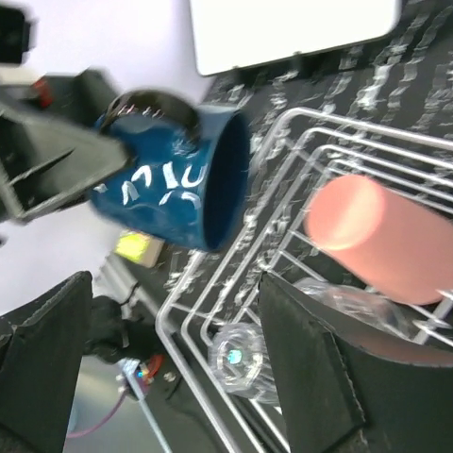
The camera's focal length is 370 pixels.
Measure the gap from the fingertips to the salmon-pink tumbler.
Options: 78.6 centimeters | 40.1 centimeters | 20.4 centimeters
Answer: 20.4 centimeters
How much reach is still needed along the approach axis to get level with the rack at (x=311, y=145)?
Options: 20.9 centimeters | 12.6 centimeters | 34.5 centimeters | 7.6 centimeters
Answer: 34.5 centimeters
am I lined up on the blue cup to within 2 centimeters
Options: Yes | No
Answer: Yes
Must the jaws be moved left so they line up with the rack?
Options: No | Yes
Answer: No
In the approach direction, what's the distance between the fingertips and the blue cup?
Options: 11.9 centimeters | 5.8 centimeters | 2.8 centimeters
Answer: 5.8 centimeters
